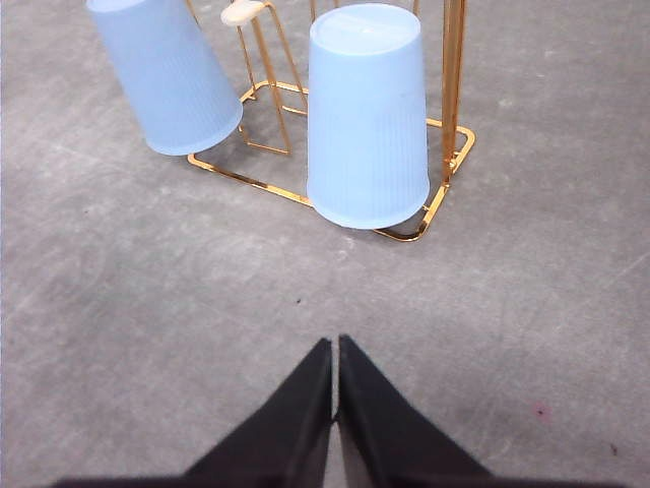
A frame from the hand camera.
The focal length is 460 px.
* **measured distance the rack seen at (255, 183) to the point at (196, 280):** 0.098 m
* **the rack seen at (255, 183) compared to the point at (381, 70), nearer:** the point at (381, 70)
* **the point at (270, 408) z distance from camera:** 0.087 m
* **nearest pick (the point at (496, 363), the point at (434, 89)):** the point at (496, 363)
